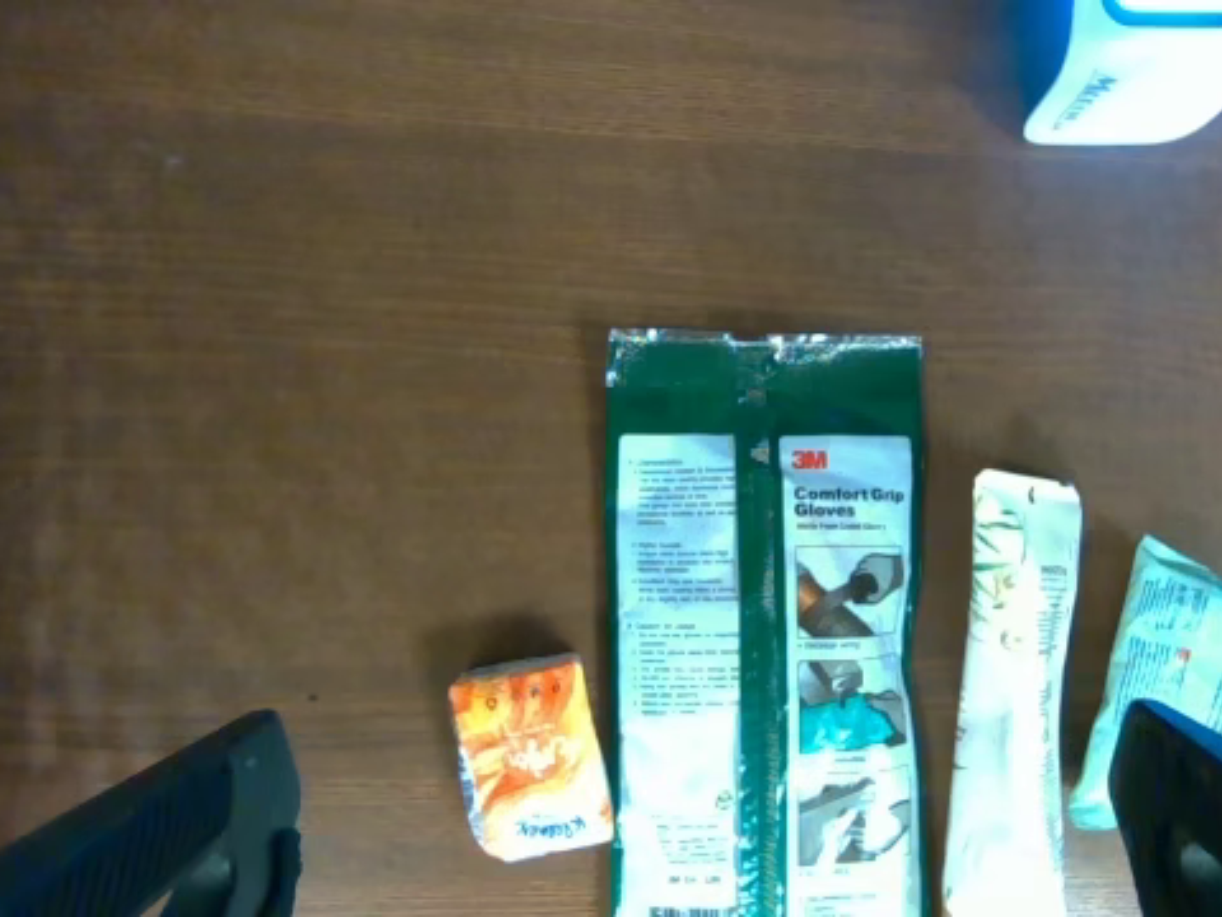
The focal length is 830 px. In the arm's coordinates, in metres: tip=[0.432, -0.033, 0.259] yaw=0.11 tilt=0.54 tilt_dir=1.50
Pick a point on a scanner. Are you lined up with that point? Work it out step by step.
Scanner: pixel (1144, 72)
Where the gripper would land: (643, 586)
Gap right in the picture ≈ 0.205 m
Gap up in the picture ≈ 0.214 m
Picture right, in the arm's axes = (cos(yaw), sin(yaw)) = (cos(0.11), sin(0.11)) = (0.994, 0.110)
Picture up, in the arm's axes = (-sin(yaw), cos(yaw)) = (-0.110, 0.994)
Move = gap right × picture right + gap up × picture up = 0.205 × (0.994, 0.110) + 0.214 × (-0.110, 0.994) = (0.180, 0.235) m
Goal = tip + move = (0.432, -0.033) + (0.180, 0.235) = (0.612, 0.202) m
Distance to move = √(0.180² + 0.235²) = 0.296 m
Lined up (within 0.02 m)? 0.296 ≥ 0.02, so no
